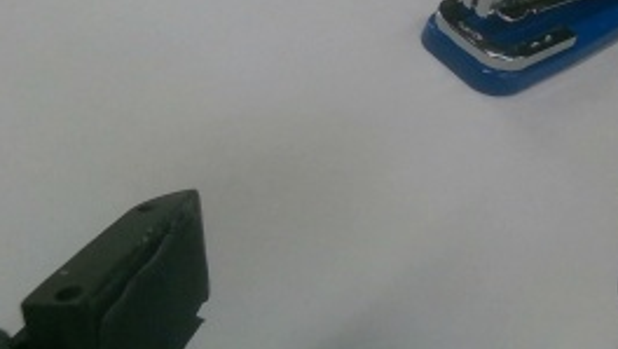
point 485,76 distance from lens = 21.2 centimetres
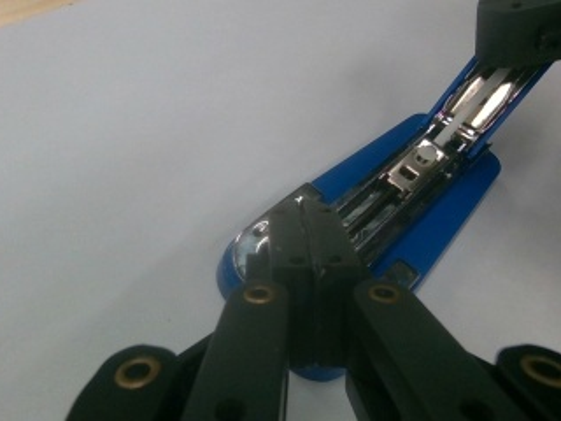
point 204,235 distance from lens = 14.6 centimetres
